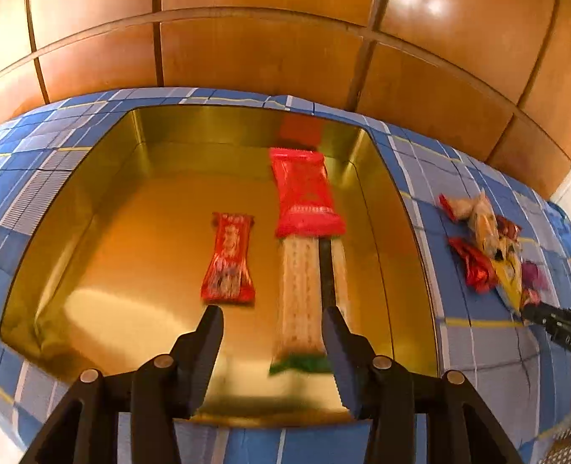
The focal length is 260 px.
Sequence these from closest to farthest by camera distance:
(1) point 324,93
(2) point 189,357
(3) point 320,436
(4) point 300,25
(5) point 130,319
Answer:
(2) point 189,357, (3) point 320,436, (5) point 130,319, (4) point 300,25, (1) point 324,93

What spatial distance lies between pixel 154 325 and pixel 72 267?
0.098m

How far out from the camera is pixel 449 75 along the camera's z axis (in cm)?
35.8

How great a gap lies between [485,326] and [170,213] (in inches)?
13.12

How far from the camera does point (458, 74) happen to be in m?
0.351

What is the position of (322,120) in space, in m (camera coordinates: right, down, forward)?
(0.042, -0.124, 0.268)

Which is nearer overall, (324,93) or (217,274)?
(217,274)

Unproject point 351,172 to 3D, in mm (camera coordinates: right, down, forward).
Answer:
(78, -70, 293)

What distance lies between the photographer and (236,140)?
28.7 cm

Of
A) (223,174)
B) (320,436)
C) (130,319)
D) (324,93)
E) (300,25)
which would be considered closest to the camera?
(320,436)

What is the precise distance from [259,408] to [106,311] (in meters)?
0.131

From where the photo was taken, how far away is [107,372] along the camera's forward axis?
125 millimetres

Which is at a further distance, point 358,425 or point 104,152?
point 104,152

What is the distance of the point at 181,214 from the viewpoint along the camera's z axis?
0.721 ft

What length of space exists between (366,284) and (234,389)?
0.130 metres

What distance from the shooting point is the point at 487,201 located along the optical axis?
10.59 inches

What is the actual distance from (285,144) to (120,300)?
23.7 centimetres

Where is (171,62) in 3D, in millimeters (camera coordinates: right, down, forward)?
(-213, -331, 386)

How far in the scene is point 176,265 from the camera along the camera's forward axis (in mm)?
188

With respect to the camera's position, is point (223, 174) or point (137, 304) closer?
point (137, 304)

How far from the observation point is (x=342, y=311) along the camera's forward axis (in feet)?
0.530

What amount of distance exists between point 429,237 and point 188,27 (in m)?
0.503

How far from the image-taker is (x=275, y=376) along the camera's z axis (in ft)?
0.493
